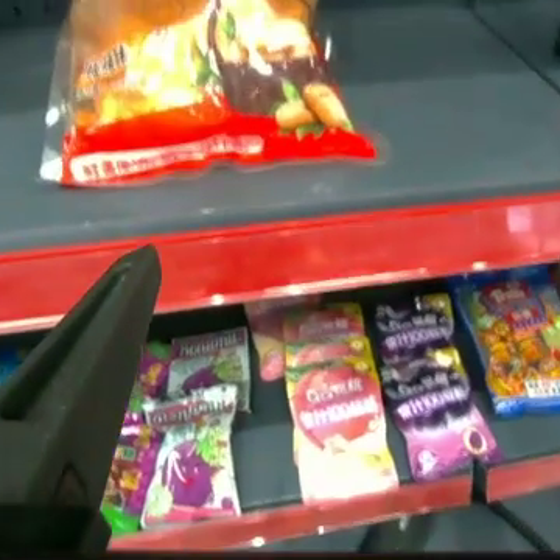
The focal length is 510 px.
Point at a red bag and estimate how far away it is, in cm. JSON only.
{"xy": [199, 95], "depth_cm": 27.3}
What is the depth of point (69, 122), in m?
0.28
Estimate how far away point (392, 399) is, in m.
0.65
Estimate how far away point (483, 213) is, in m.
0.28
